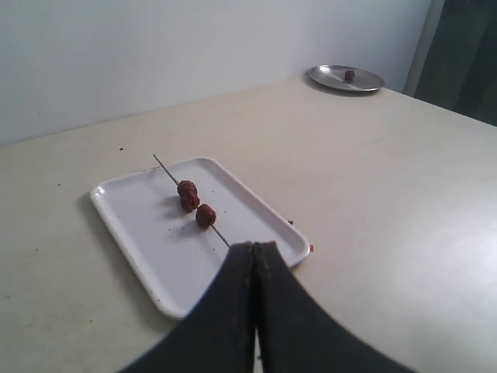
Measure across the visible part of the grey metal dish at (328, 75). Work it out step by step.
Physical span ≈ 19.8 cm
Edges: (307, 72), (383, 85)
Span in the image = √((383 − 307)² + (85 − 72)²) = 77 px
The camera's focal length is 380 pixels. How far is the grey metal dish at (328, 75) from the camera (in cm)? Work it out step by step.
Distance = focal length × physical span / span in the image = 380 × 19.8 / 77 = 97.7 cm
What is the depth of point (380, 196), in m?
0.576
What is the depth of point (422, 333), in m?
0.378
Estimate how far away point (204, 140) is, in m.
0.688
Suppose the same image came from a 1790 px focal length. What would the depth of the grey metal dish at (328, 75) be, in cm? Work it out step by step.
Distance = focal length × physical span / span in the image = 1790 × 19.8 / 77 = 460.3 cm
